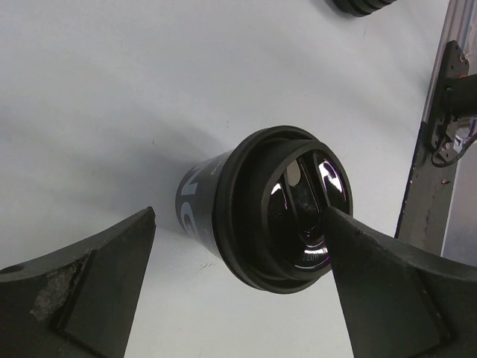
does the tool need to go right to center on the round black sip lid at x=280, y=178
Format: JSON

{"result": true}

What distance along the pointing axis separates the jaws from the round black sip lid at x=280, y=178 in inches? Format: JSON

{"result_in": 0.3}

